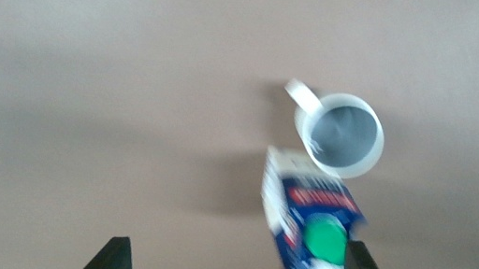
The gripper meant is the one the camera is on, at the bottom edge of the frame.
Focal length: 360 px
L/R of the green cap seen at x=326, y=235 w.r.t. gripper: right
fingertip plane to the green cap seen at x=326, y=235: 121 mm
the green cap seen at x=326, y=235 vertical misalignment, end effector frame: 38 mm down
